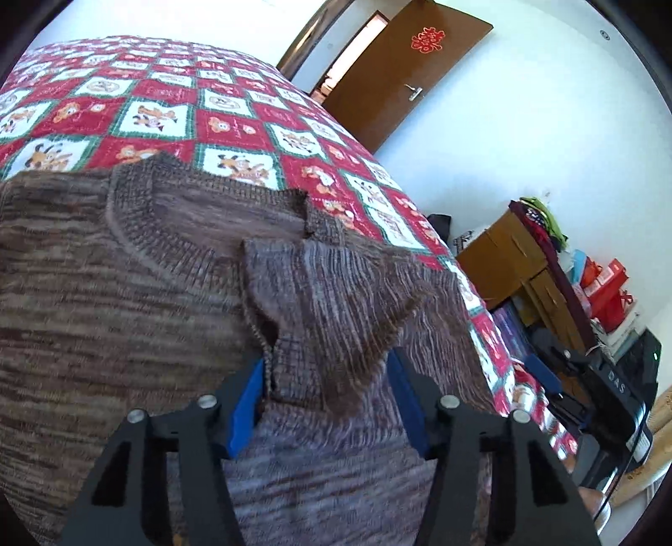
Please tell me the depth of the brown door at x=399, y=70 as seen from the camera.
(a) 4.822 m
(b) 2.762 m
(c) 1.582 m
c

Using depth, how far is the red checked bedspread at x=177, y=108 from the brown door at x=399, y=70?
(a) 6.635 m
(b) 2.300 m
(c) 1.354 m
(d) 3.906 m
b

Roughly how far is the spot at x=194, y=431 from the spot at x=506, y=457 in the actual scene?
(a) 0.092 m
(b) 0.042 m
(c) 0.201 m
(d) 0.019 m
a

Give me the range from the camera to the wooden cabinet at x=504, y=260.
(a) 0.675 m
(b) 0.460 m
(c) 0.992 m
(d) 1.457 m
c

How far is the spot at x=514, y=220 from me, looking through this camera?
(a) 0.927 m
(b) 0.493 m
a

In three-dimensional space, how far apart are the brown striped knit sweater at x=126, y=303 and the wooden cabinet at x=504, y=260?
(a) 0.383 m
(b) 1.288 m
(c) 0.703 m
b

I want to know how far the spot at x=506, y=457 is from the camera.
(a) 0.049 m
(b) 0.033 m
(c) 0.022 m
a

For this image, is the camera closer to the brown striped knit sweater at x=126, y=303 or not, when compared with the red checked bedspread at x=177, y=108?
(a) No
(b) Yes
b

